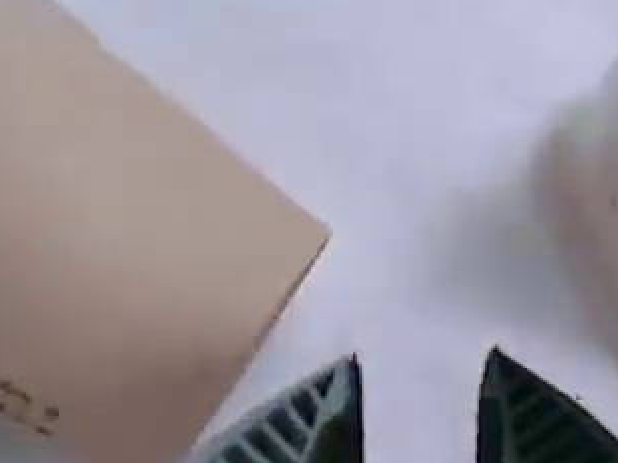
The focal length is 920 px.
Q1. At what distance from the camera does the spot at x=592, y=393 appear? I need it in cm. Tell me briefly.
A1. Roughly 17.2 centimetres.

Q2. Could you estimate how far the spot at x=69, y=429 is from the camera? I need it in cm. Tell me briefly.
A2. Depth: 13.3 centimetres.

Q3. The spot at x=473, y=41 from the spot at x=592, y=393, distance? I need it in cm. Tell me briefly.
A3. Somewhere around 7.2 centimetres.

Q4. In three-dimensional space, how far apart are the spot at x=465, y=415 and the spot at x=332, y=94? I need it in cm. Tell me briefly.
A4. Estimated: 6.7 centimetres.

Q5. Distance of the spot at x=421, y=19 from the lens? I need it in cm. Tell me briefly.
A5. 17.9 centimetres or so.

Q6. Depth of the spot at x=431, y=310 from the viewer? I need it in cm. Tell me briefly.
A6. Looks like 17.6 centimetres.

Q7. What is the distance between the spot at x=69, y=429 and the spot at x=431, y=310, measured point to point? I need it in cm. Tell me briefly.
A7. Straight line: 7.2 centimetres.

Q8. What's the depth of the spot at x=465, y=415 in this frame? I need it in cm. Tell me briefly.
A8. That's 17.4 centimetres.

